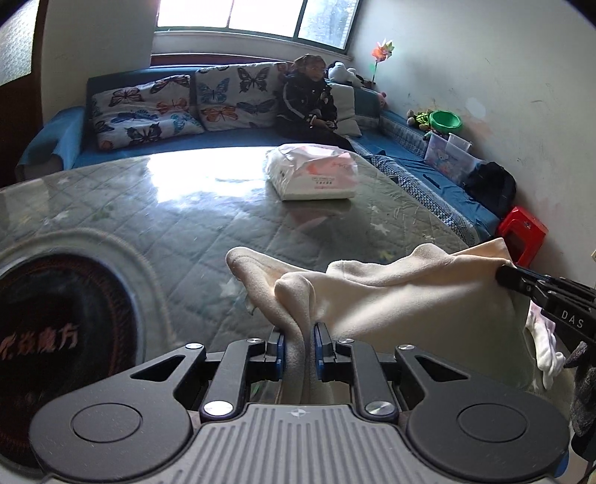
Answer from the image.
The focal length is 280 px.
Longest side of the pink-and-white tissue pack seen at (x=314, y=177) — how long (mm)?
137mm

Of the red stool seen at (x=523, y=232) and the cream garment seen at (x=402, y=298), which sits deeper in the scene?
the red stool

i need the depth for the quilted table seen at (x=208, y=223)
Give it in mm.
310mm

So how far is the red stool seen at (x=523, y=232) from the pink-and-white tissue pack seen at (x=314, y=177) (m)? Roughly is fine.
1.62m

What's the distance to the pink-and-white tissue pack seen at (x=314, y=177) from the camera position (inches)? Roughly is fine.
15in

